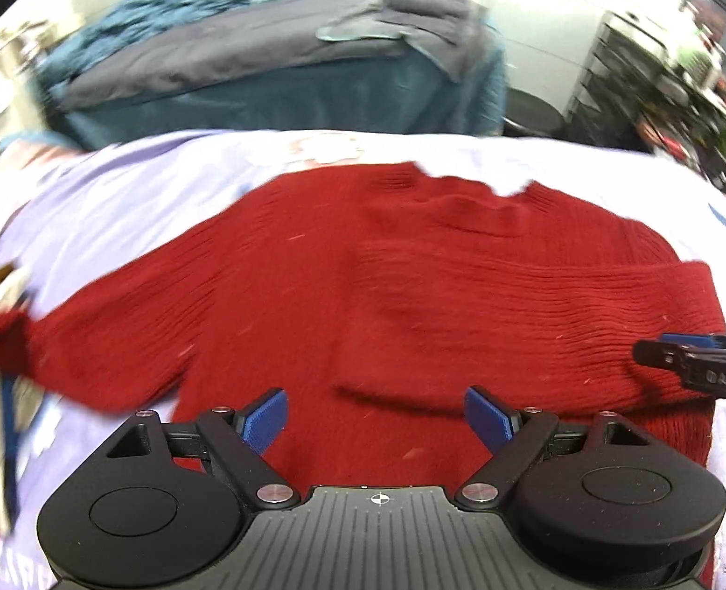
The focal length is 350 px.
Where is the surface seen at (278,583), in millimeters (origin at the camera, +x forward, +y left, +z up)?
(38, 13, -42)

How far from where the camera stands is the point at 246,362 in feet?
0.747

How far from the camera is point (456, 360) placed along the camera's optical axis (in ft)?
0.741

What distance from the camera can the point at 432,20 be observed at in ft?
1.921

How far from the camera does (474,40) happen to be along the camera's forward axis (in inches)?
23.08

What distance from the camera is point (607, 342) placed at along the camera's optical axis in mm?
220

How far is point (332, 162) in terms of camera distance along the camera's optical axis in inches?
14.90

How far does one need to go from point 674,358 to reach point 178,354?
34.4cm

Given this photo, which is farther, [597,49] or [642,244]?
[597,49]

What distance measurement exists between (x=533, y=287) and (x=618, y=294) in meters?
0.087

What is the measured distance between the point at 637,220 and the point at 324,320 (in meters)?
0.376

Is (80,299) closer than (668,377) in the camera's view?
No

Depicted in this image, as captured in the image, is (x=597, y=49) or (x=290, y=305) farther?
(x=597, y=49)

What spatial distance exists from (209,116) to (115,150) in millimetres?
493

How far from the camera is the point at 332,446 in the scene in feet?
0.690

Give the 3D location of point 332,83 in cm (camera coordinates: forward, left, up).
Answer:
(68.5, 7.3, 47.6)

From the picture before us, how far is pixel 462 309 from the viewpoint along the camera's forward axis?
245mm

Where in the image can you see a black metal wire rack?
(644, 70)
